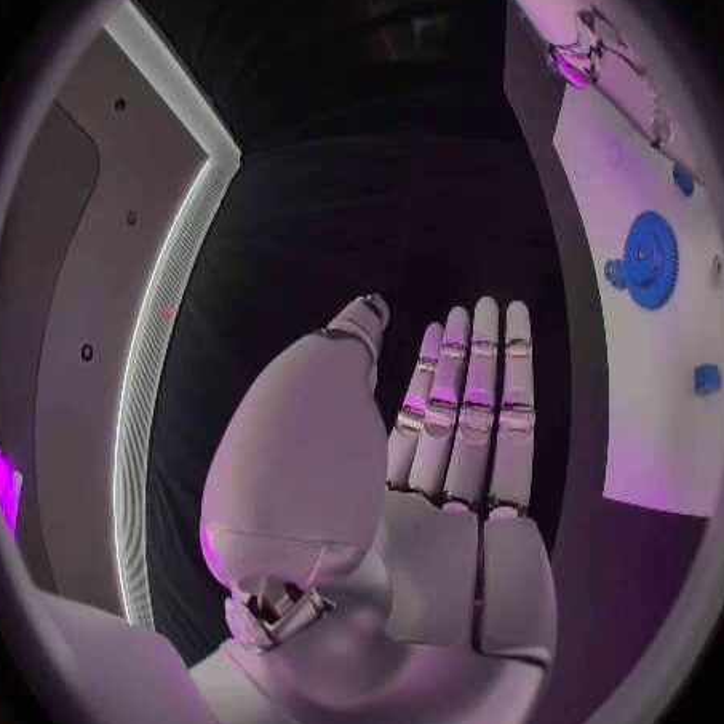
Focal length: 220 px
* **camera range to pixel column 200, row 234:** 915 mm
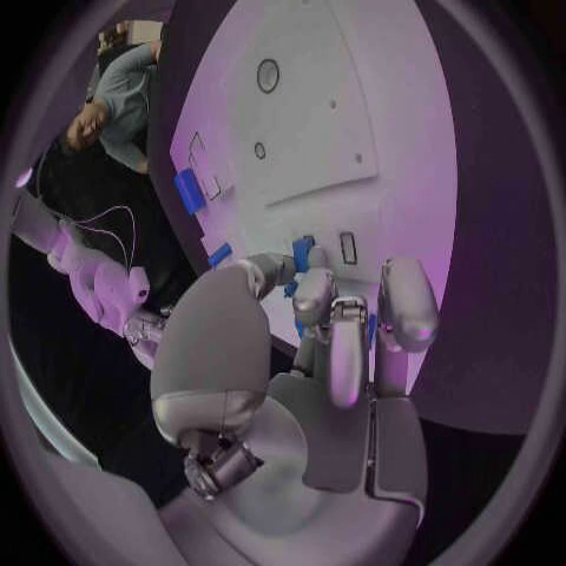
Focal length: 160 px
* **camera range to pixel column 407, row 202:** 80 mm
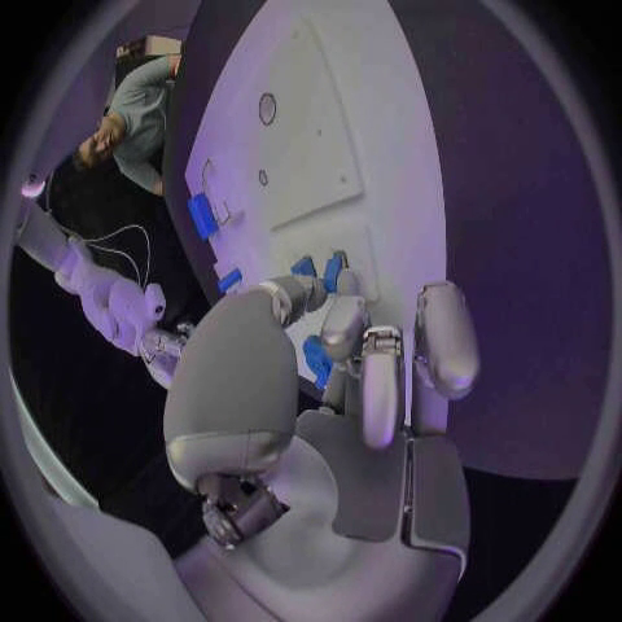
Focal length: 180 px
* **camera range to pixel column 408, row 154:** 78 mm
